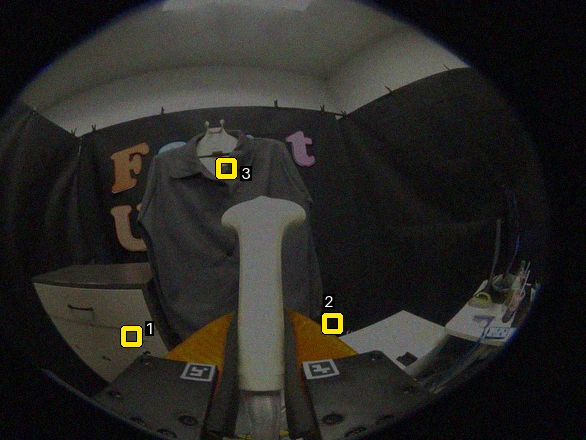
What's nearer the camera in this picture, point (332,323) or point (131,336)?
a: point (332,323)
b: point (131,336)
b
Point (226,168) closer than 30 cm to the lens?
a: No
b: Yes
a
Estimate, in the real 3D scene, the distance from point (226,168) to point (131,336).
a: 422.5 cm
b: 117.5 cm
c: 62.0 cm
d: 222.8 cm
c
